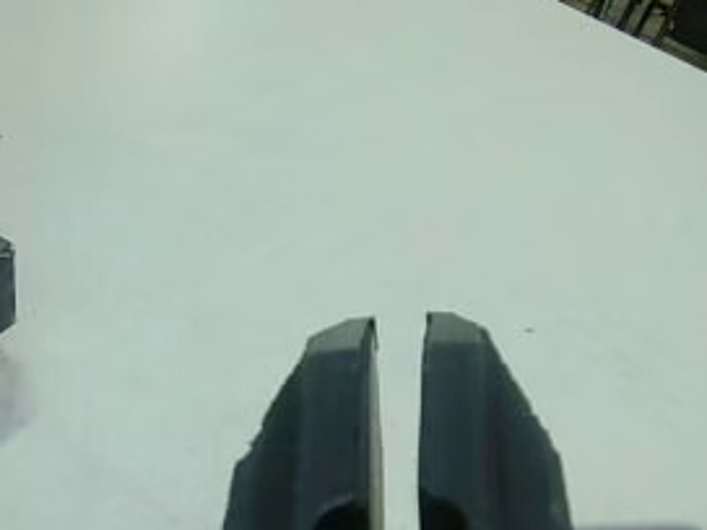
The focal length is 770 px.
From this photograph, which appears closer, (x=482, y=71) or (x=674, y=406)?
(x=674, y=406)

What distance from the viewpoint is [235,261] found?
0.23 m

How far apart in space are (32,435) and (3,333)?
0.103 feet

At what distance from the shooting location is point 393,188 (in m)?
0.29

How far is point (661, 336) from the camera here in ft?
0.87

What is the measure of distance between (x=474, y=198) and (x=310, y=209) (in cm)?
6.9

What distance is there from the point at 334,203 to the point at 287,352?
0.240ft

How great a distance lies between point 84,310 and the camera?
0.674 feet

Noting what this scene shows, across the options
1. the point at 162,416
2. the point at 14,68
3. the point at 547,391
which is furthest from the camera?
the point at 14,68

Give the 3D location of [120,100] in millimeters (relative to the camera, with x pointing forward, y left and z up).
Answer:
(282, 80, 56)

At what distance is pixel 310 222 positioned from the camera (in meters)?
0.26

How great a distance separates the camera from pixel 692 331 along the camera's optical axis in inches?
10.68

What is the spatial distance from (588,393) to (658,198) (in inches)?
5.53

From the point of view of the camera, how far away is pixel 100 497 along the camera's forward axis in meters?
0.17

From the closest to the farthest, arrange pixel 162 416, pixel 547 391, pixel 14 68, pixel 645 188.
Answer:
pixel 162 416 → pixel 547 391 → pixel 14 68 → pixel 645 188

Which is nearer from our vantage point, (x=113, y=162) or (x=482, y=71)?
(x=113, y=162)

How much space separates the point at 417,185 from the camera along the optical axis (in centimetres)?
29.3

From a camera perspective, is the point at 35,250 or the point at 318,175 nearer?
the point at 35,250

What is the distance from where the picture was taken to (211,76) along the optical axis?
310 mm

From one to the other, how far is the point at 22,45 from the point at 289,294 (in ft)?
0.47

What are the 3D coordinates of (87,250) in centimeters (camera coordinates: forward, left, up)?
(22.3, 7.4, 0.3)

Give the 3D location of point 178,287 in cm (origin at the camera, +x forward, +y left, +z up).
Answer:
(22.0, 4.9, -0.7)

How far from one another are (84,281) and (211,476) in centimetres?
7.0
